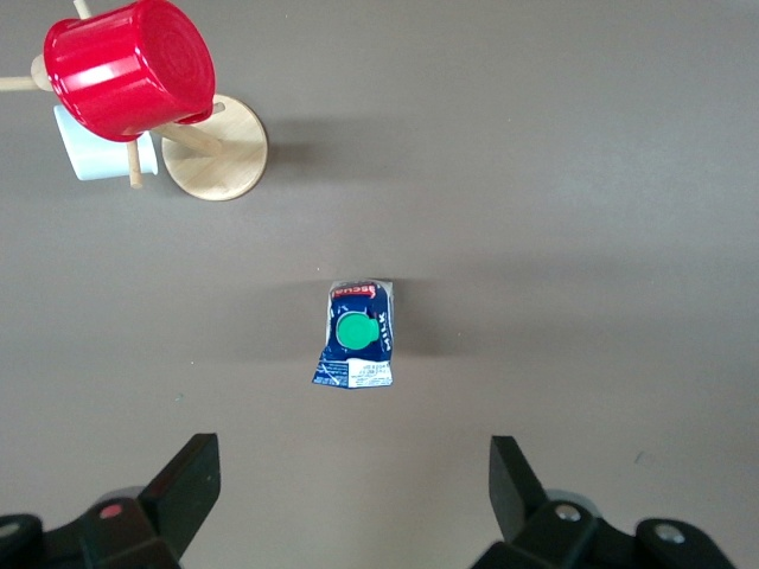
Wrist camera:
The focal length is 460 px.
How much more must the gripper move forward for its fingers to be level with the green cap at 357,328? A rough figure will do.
23 cm.

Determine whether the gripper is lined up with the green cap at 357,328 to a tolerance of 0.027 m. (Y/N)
Y.

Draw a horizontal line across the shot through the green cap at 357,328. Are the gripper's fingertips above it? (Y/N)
N.

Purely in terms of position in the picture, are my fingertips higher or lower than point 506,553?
Higher.

